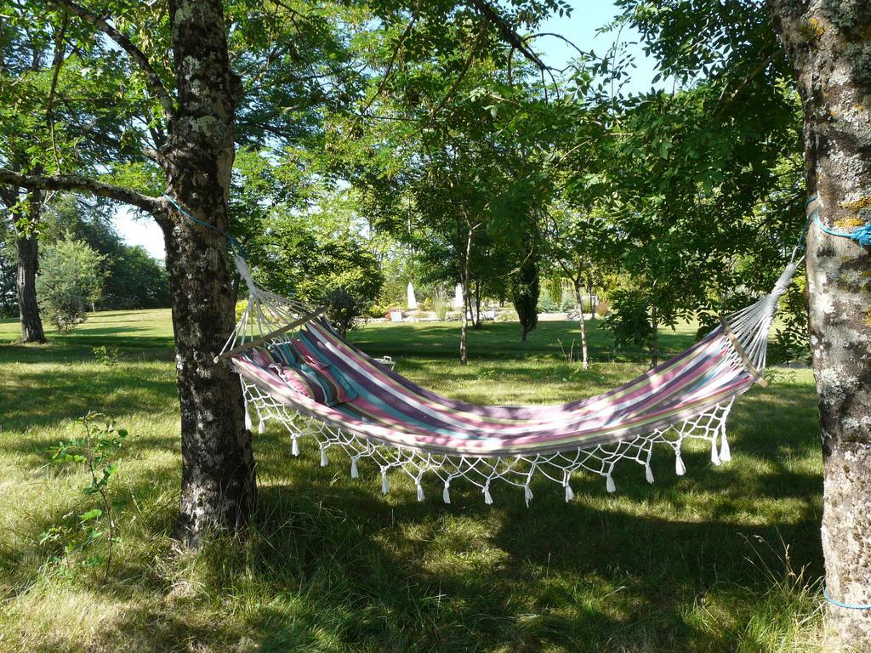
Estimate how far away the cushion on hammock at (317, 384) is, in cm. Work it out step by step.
Endpoints: (273, 363), (350, 401)
Physical size ≈ 38.9 cm
Apparent size = √((350 − 273)² + (401 − 363)²) = 86 px
Focal length ≈ 550 px
Depth = focal length × physical size ÷ apparent size = 550 × 38.9 ÷ 86 = 248.8 cm
